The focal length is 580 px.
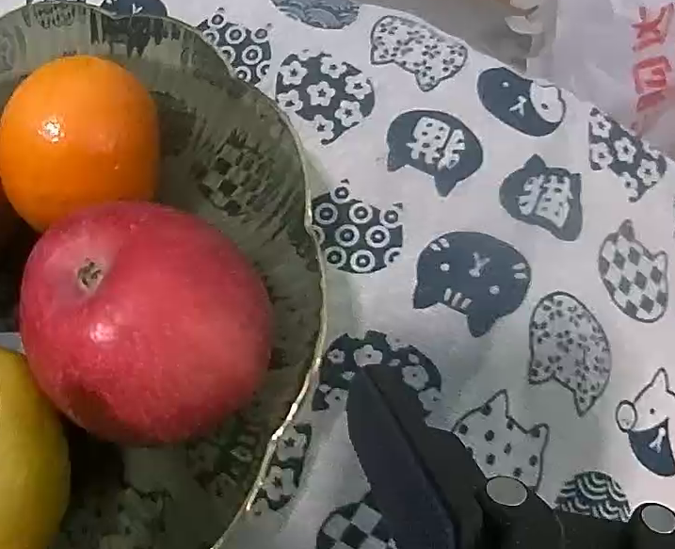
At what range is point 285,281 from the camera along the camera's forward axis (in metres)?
0.165

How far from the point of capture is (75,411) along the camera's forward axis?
0.460 feet

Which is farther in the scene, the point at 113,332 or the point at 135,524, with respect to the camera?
the point at 135,524

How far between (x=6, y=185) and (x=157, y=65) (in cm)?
7.3

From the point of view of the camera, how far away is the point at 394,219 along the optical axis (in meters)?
0.214

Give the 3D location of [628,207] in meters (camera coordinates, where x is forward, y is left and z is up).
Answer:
(0.215, -0.121, 0.023)

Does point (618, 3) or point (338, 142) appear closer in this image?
point (338, 142)

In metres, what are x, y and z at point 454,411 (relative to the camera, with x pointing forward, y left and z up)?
(0.180, -0.039, -0.043)

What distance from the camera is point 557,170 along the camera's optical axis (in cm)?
21.3

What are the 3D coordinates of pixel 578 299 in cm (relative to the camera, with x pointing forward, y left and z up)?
(20.0, -8.9, -1.0)

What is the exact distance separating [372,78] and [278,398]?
0.141 meters

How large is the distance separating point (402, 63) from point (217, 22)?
0.083 m

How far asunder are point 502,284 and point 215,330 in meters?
0.102

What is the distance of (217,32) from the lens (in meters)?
0.234

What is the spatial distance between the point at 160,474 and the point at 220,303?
0.073m

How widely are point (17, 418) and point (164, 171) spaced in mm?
117

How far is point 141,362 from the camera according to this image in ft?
0.448

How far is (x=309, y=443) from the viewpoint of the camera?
0.181 m

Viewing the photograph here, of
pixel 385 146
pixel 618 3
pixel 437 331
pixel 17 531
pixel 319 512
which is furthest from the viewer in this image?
pixel 618 3

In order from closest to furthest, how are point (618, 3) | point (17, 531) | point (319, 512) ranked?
1. point (17, 531)
2. point (319, 512)
3. point (618, 3)

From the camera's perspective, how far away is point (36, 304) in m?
0.139

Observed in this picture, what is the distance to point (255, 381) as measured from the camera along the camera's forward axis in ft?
0.505

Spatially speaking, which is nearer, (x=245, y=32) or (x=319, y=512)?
(x=319, y=512)
